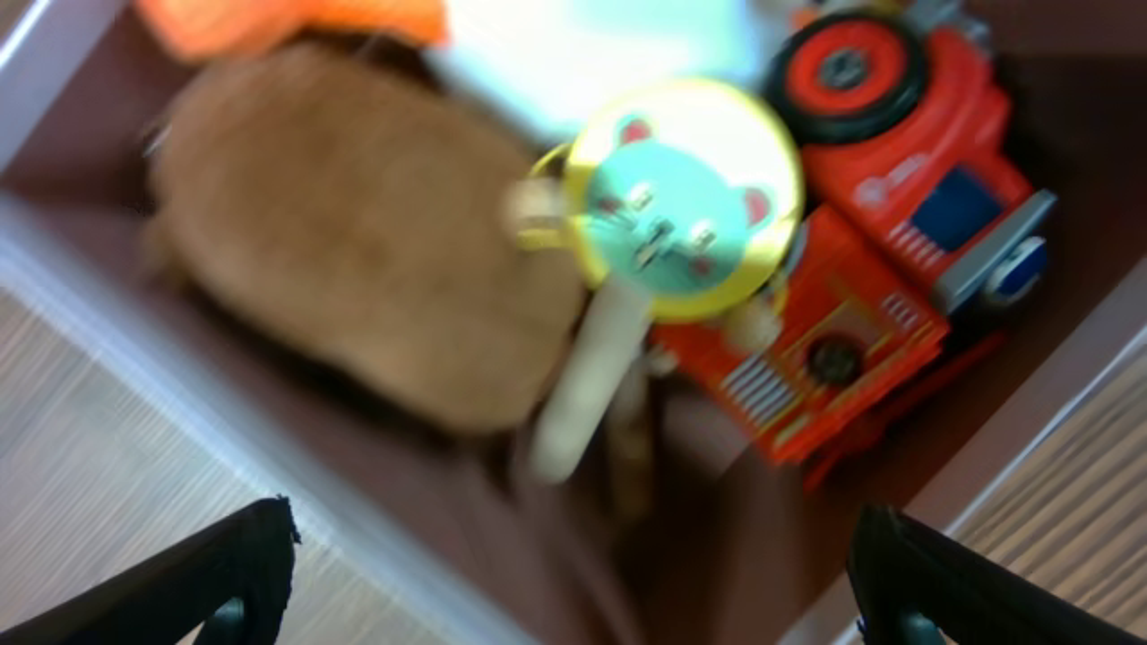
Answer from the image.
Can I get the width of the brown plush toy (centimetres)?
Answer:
It measures about 6.0 cm.
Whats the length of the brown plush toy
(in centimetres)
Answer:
I'd guess 8.7 cm.
